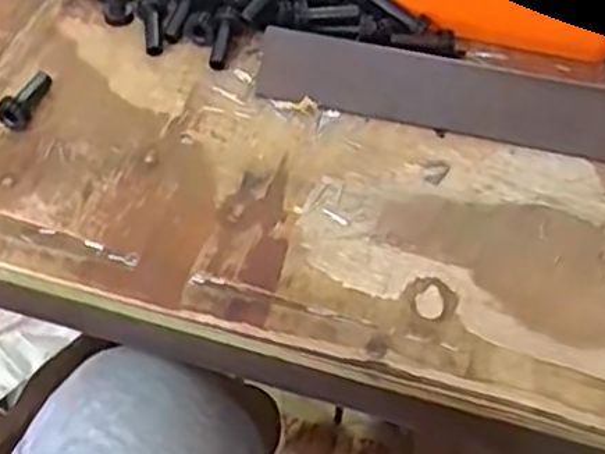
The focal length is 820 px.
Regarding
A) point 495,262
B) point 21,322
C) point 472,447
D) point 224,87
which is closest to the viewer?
point 495,262

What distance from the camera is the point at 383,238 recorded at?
41.3 cm

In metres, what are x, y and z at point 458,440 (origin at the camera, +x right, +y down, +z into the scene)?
(0.202, 0.277, 1.060)

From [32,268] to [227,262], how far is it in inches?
3.71

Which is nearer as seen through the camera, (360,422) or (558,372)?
(558,372)

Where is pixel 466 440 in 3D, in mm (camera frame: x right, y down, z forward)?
(212, 276, 1057)

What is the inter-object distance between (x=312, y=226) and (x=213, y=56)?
0.425 feet

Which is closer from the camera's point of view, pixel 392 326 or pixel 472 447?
pixel 392 326

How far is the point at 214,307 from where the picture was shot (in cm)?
38.9

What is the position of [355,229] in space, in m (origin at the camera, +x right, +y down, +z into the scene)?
(0.027, 0.001, 0.417)

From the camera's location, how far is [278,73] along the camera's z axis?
45.9 centimetres

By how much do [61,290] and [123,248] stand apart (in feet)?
0.116

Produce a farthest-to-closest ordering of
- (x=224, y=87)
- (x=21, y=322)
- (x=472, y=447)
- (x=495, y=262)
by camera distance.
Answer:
(x=472, y=447) > (x=21, y=322) > (x=224, y=87) > (x=495, y=262)

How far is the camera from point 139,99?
0.465 metres

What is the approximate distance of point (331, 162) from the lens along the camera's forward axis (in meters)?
0.441

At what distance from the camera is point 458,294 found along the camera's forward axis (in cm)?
39.2

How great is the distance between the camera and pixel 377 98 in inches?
17.81

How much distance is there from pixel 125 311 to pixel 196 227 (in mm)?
55

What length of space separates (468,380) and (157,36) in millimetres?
267

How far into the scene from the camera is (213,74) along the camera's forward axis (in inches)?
18.78

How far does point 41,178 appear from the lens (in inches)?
17.03

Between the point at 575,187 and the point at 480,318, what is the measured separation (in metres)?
0.098
